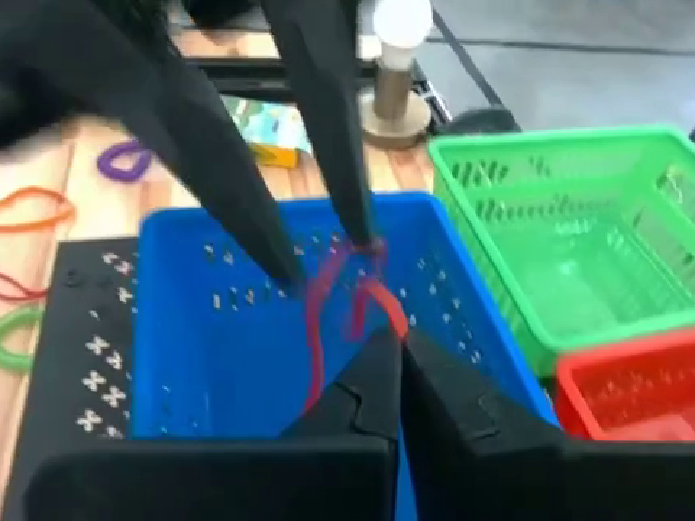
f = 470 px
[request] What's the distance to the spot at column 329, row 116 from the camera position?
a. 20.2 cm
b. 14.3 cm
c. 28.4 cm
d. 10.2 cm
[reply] d.
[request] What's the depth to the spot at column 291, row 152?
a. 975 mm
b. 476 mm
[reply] b.
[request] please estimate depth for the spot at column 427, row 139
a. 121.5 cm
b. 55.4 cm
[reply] b.
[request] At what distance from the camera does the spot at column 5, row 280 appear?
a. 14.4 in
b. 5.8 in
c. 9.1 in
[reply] a.
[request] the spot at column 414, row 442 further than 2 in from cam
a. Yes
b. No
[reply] a.
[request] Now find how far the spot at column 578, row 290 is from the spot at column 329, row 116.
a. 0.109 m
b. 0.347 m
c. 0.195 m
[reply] c.
